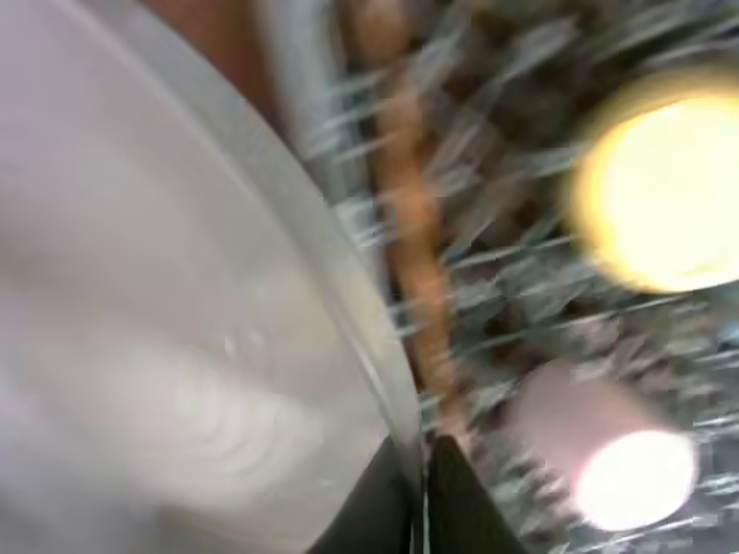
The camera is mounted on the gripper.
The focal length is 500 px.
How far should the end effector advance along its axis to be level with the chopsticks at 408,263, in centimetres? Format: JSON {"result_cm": 21.2}
